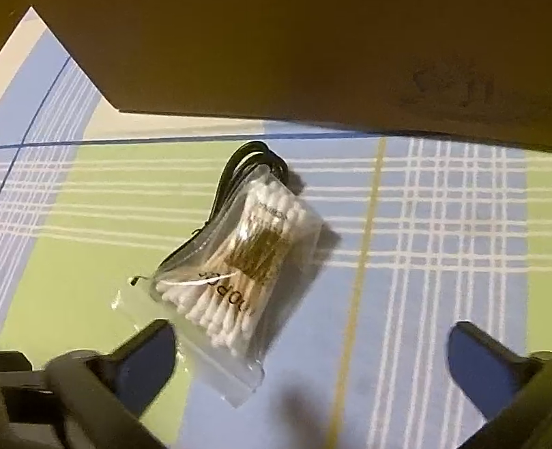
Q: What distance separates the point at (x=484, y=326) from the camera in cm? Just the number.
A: 19.8
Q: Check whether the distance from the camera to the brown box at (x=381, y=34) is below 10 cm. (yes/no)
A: No.
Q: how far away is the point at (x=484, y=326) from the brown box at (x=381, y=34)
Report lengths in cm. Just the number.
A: 13.0
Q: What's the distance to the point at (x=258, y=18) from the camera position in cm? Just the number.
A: 21.6
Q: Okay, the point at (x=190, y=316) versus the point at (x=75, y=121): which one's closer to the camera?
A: point at (x=190, y=316)
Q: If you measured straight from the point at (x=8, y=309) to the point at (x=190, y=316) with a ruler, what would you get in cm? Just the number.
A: 15.4
